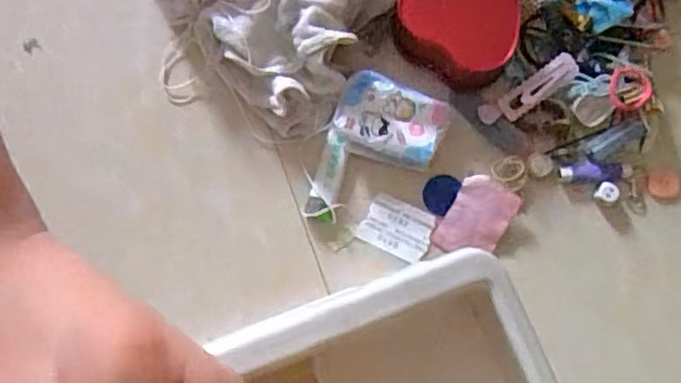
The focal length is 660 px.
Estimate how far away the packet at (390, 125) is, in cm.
49.9
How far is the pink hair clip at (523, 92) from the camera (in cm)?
50.9
